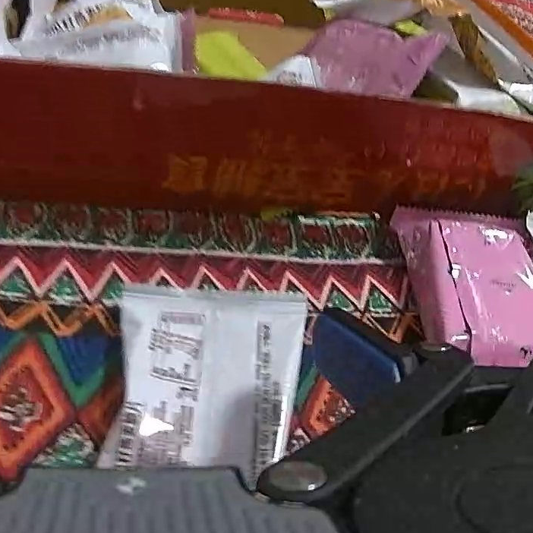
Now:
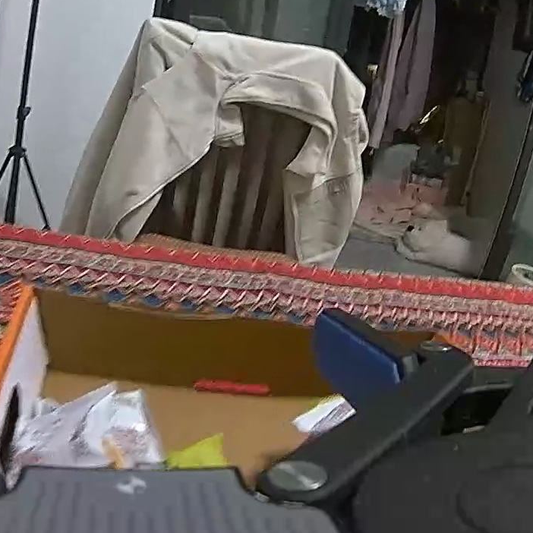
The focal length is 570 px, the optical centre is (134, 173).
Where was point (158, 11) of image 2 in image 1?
out of view
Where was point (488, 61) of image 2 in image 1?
out of view
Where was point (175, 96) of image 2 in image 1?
out of view
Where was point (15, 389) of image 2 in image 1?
out of view
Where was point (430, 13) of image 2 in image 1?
out of view
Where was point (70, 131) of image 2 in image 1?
out of view
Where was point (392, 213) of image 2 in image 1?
out of view
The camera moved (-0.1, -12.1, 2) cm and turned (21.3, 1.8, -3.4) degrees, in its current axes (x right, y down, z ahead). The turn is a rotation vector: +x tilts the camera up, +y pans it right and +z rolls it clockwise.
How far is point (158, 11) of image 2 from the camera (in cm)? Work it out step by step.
Match in image 1: out of view, so can't triangulate
Depth ≈ 187.2 cm
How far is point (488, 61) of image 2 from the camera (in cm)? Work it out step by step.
Match in image 1: out of view, so can't triangulate
Depth ≈ 341.3 cm
